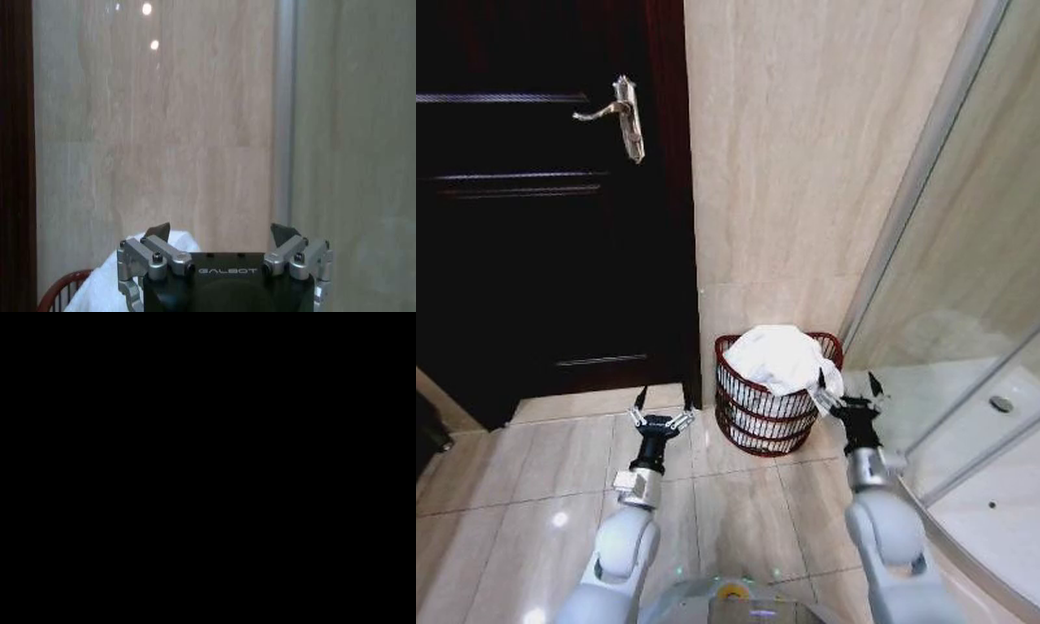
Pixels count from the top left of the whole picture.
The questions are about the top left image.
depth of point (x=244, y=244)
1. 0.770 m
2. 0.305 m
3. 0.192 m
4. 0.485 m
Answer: 4
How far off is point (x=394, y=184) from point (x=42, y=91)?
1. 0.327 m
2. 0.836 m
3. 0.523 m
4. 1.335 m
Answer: 2
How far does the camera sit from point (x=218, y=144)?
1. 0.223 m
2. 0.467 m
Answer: 2
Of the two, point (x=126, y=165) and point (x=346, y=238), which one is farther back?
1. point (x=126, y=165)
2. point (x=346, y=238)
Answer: 2
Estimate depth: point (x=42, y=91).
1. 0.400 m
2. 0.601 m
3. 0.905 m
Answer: 1
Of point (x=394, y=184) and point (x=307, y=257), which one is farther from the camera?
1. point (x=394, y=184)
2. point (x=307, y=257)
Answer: 1
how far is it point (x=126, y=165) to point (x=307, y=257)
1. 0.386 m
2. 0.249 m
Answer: 1
